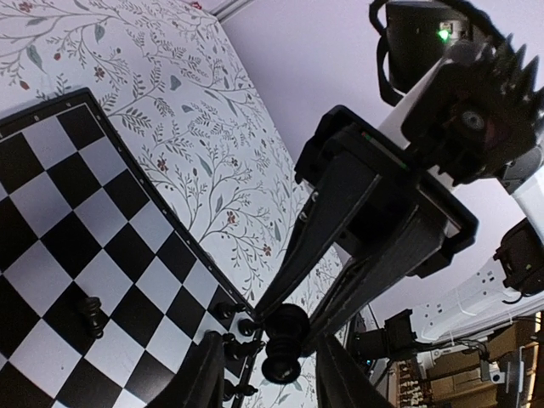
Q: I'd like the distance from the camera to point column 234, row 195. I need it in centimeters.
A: It's roughly 36.2 centimeters from the lens.
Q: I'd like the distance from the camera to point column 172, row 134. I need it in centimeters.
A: It's roughly 29.8 centimeters from the lens.
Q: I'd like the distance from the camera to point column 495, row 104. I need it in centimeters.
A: It's roughly 5.8 centimeters from the lens.
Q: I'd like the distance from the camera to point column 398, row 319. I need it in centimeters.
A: It's roughly 46.7 centimeters from the lens.
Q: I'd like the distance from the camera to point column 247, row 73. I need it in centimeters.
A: It's roughly 63.3 centimeters from the lens.
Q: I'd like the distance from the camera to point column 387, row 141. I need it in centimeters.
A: It's roughly 13.2 centimeters from the lens.
